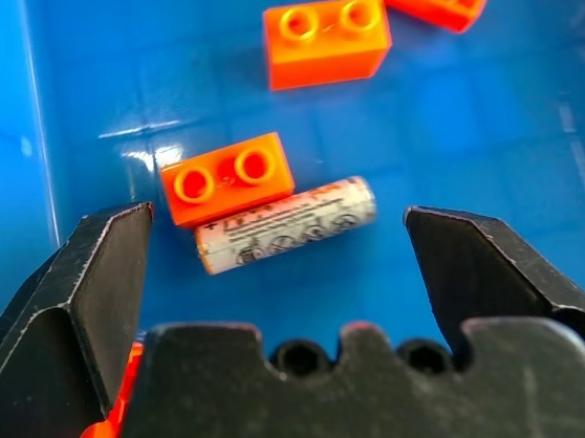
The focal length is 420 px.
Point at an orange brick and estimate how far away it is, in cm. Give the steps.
Pixel: (326, 41)
Edges: (268, 49), (389, 33)
Span in pixels = √((389 − 268)² + (49 − 33)²) = 122 px
Actual span ≈ 3.4 cm
Distance from the camera = focal length × actual span / span in pixels = 420 × 3.4 / 122 = 11.7 cm
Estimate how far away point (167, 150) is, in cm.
13.2
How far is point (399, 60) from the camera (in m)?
0.13
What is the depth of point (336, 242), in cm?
12.7
